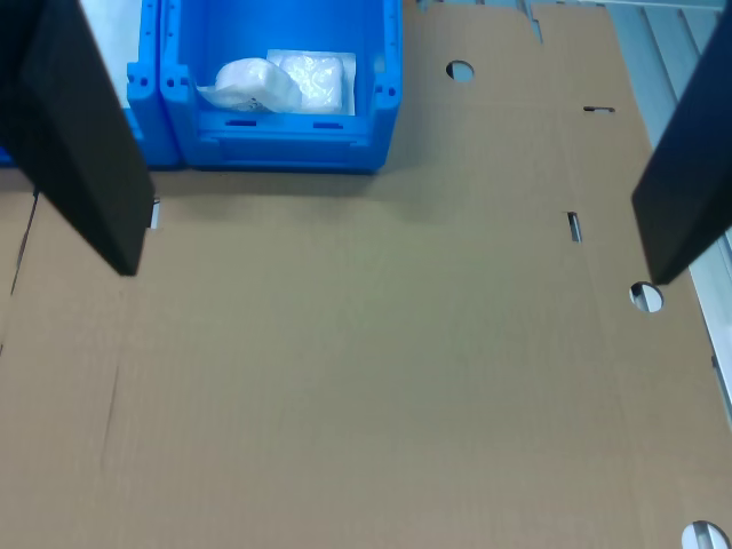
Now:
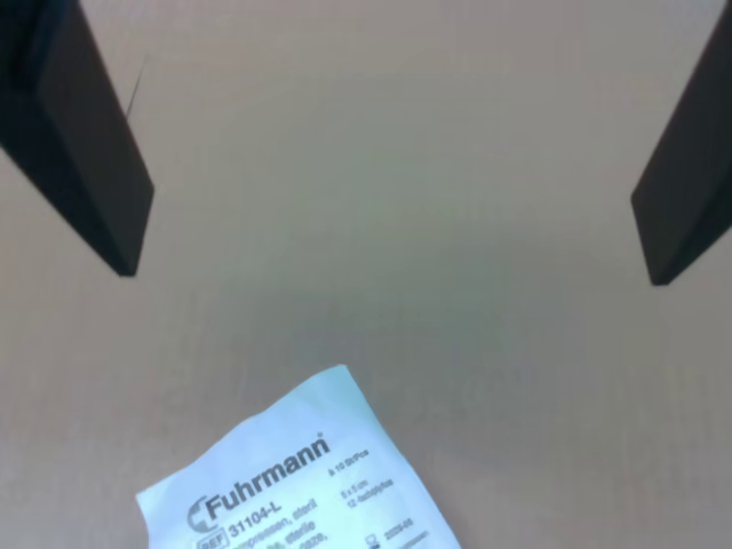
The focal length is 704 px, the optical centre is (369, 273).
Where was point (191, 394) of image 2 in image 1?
out of view
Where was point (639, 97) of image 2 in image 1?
[458, 357]
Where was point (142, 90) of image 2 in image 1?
[122, 379]
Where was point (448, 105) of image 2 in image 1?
[335, 373]
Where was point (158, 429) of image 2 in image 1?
out of view
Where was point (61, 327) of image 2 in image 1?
out of view
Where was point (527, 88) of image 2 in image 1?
[386, 355]
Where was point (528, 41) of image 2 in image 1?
[386, 315]
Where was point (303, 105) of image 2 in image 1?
[236, 381]
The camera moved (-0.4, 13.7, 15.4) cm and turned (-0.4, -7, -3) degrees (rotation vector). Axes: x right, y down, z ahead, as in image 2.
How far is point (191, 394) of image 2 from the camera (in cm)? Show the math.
In image 1: out of view, so can't triangulate
Depth by eye ≈ 24.0 cm
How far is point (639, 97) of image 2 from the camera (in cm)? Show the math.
In image 1: (458, 357)
Lens distortion: small
Without the rotation = (458, 357) rotated by (0.4, 7, 3) degrees = (543, 361)
Parallax in y = 361 - 97 = 264 px
Pixels from centre = 361 - 273 = 88 px
Depth = (focal length · move down - pixels from centre · move ahead) / parallax = (704 · 13.7 - 88 · 15.4) / 264 = (9644.8 - 1355.2) / 264 = 8289.6 / 264 = 31.4 cm
